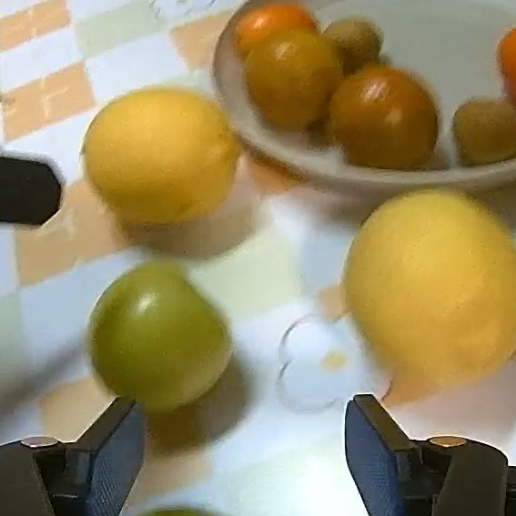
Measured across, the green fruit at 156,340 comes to 0.043 m.
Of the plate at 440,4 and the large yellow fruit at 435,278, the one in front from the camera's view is the large yellow fruit.
